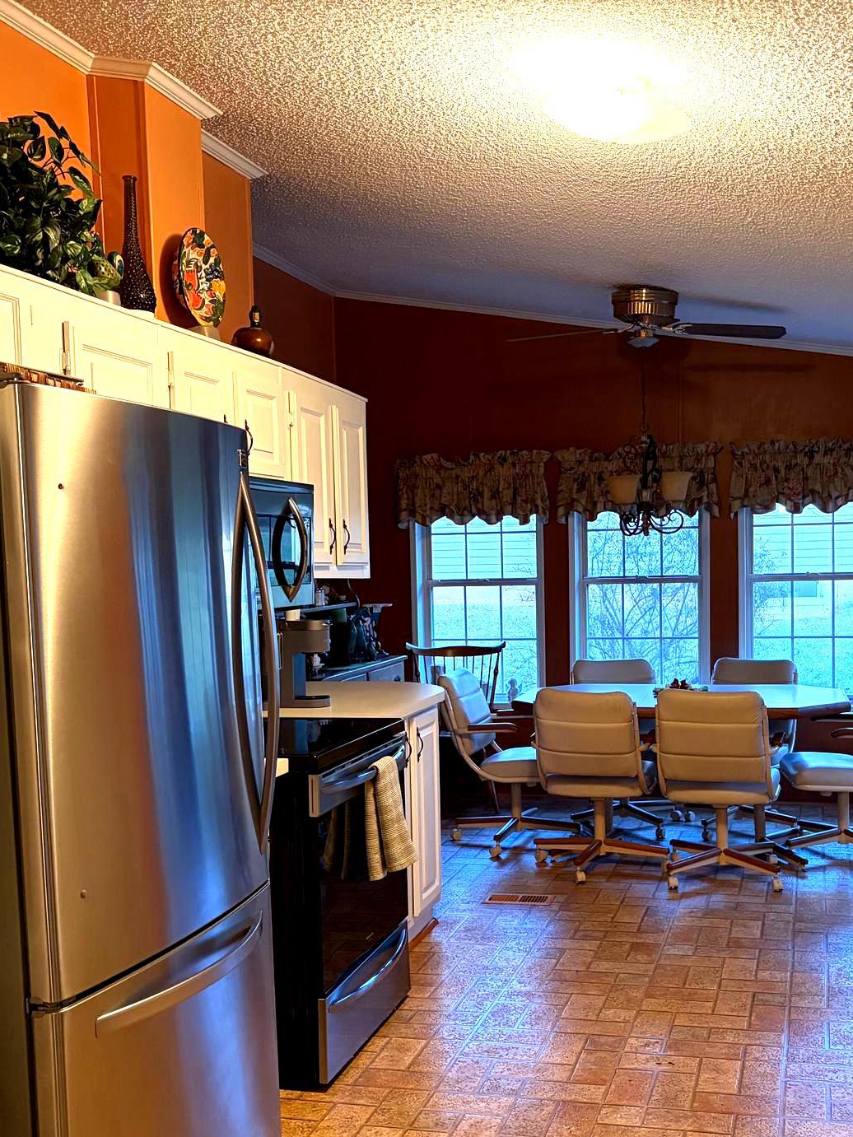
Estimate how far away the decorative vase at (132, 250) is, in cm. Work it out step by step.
Endpoints: (125, 175), (148, 313)
Physical size: about 38.0 cm
Size in the image = sqrt((148 - 125)^2 + (313 - 175)^2) = 140 px
Focal length: about 1270 px
Distance from the camera = focal length * physical size / size in the image = 1270 * 38.0 / 140 = 344.7 cm
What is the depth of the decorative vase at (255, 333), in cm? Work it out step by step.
Endpoints: (259, 307), (232, 345)
Physical size: about 14.8 cm
Size in the image = sqrt((259 - 232)^2 + (345 - 307)^2) = 47 px
Distance from the camera = focal length * physical size / size in the image = 1270 * 14.8 / 47 = 399.9 cm
